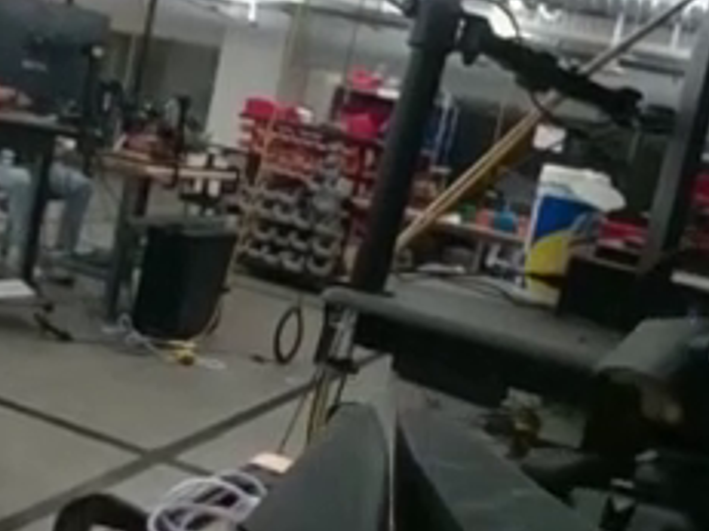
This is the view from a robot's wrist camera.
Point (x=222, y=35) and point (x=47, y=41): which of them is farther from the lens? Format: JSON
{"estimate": "point (x=222, y=35)"}
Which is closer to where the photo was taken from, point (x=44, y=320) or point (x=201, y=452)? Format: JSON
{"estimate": "point (x=201, y=452)"}
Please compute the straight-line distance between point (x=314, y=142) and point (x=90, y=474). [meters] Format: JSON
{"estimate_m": 2.57}
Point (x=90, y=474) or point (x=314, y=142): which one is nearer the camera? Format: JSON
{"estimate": "point (x=90, y=474)"}
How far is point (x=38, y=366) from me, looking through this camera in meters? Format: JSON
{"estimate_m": 3.42}
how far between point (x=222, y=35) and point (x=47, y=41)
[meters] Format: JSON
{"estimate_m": 1.63}
